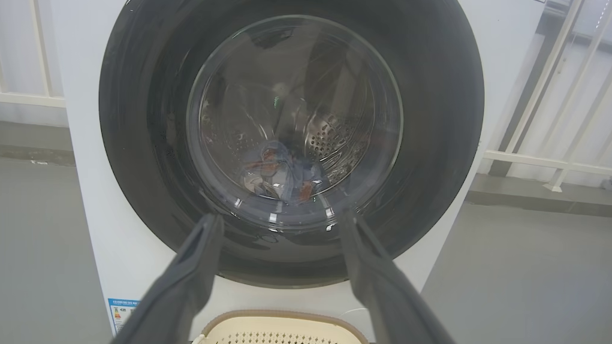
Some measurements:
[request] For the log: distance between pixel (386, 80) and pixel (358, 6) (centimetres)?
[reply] 10.0
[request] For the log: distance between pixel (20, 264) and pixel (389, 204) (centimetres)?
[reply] 86.1
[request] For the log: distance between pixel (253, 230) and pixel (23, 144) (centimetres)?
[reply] 109.0
